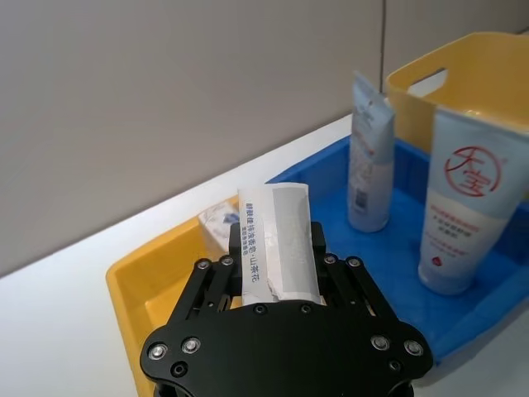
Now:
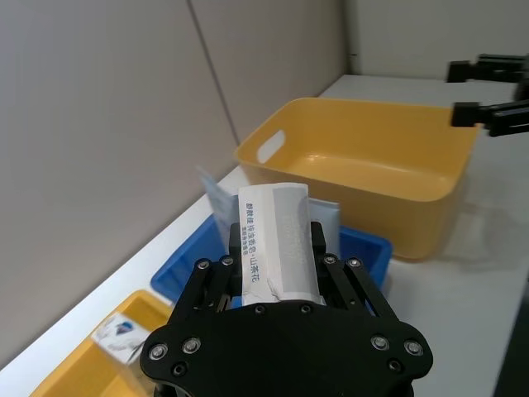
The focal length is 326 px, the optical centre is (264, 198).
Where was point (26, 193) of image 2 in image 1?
[170, 65]
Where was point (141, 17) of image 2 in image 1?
out of view
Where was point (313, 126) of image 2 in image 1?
[486, 75]
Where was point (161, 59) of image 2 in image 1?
out of view
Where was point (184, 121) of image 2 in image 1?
[335, 35]
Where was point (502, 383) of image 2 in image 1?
out of view
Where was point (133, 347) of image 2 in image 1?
hidden
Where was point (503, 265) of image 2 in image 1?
out of view
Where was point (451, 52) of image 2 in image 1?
out of view
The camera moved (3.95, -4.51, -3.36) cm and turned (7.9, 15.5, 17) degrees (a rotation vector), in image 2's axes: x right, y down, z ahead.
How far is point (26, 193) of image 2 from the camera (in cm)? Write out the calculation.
In image 1: (170, 65)
Lens distortion: small
Without the rotation = (170, 65) rotated by (-7.9, -15.5, -17) degrees = (38, 150)
Disparity in y = 150 - 193 = -43 px
Pixels from centre = 150 - 198 = -48 px
Depth = (focal length × move down - pixels from centre × move ahead) / disparity = (326 × (-4.51) - (-48) × (-3.36)) / (-43) = (-1470.26 - 161.28) / (-43) = -1631.54 / (-43) = 37.9 cm
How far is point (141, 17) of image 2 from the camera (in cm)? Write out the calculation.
In image 1: out of view, so can't triangulate
Depth ≈ 42.1 cm
